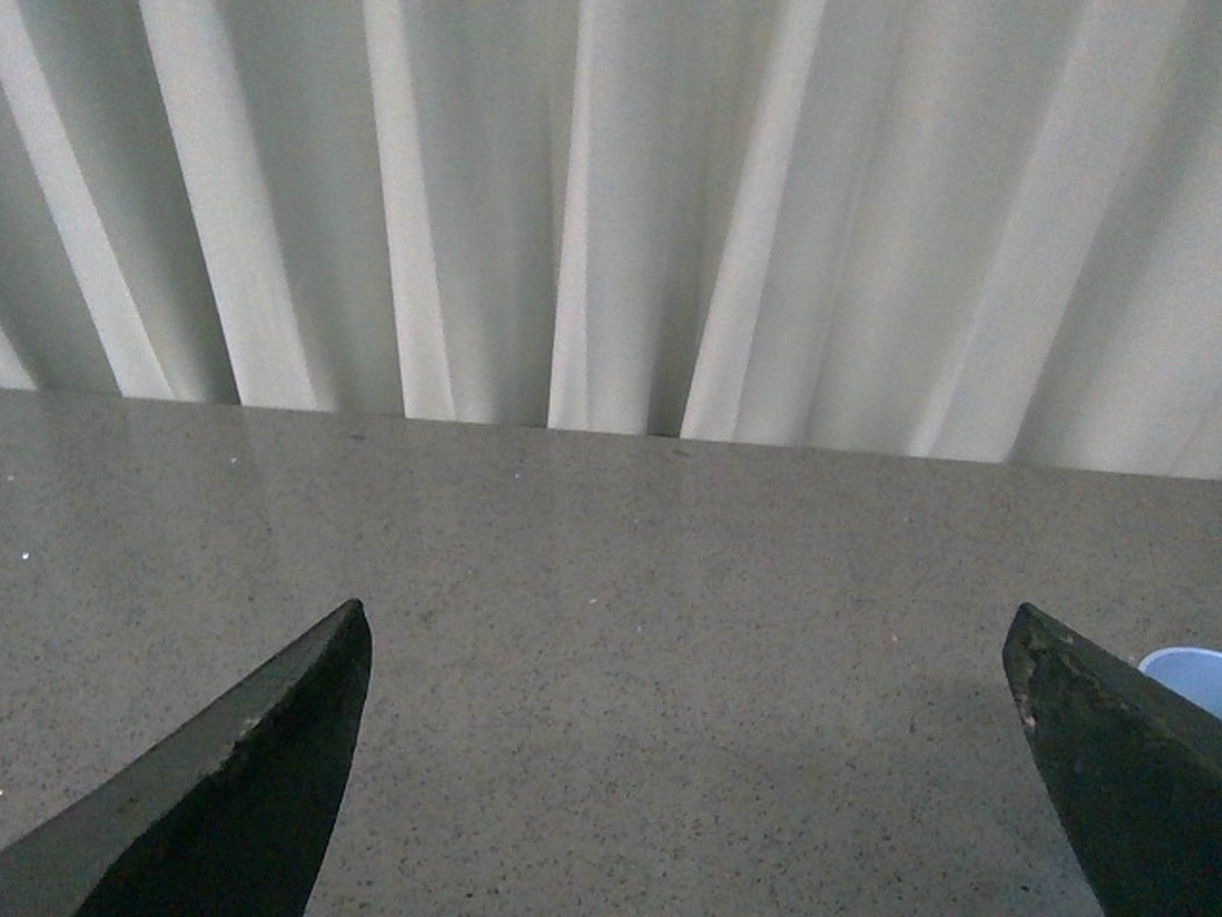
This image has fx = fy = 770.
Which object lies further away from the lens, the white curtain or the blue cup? white curtain
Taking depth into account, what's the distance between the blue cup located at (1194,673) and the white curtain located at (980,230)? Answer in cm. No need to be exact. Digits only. 35
